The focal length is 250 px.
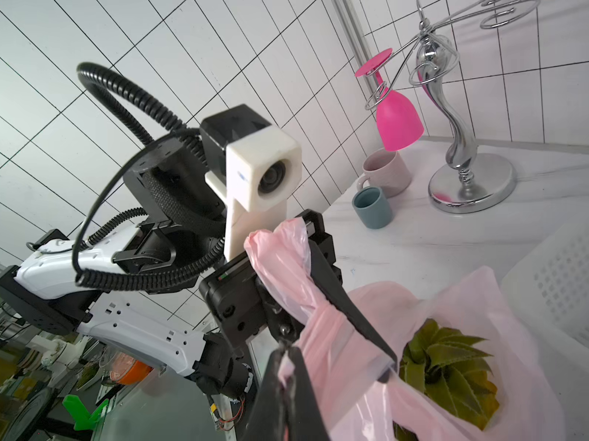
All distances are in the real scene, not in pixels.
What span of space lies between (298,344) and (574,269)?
370mm

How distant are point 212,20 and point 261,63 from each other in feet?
0.435

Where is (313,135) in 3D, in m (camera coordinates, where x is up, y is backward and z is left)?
(0.240, -0.745, -0.055)

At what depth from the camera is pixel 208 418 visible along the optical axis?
54.2 centimetres

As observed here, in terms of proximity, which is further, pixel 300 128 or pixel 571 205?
pixel 300 128

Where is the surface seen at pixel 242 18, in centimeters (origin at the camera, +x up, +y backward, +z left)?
(44.3, -57.6, 12.3)

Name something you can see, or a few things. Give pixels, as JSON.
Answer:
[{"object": "pineapple", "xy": [446, 367]}]

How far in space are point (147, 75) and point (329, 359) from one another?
639 mm

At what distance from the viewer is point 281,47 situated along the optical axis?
63.3 centimetres

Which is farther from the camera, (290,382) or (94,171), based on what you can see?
(94,171)

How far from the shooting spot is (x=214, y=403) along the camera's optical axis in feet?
1.739

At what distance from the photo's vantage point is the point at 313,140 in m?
0.750

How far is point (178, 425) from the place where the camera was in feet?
1.893

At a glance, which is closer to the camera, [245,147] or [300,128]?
[245,147]

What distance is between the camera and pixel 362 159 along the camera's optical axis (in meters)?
0.852

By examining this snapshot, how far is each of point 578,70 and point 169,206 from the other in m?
0.627

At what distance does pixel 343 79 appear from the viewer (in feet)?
2.412

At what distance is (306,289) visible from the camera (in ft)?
0.460
